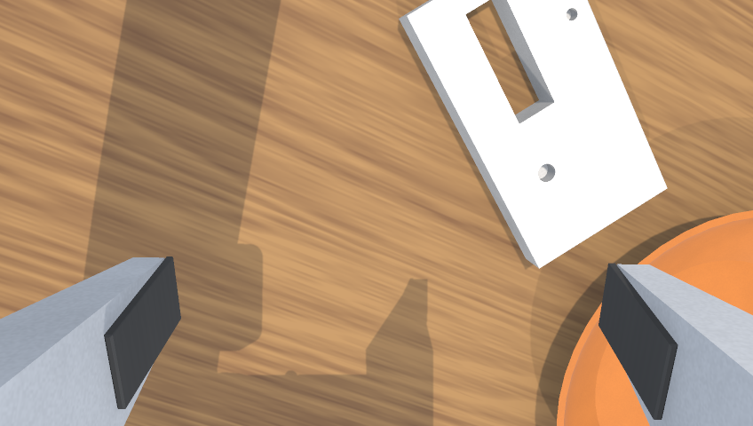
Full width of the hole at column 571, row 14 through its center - 0.5 cm
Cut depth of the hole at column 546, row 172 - 0.8 cm
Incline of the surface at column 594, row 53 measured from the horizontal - 0°
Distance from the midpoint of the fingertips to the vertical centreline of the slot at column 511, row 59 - 9.4 cm
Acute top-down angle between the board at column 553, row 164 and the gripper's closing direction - 59°
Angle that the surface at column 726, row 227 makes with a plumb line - 47°
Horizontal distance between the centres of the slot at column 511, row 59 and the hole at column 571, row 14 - 3.2 cm
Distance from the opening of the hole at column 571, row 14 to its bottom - 0.6 cm
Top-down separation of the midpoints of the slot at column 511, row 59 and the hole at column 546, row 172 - 5.3 cm
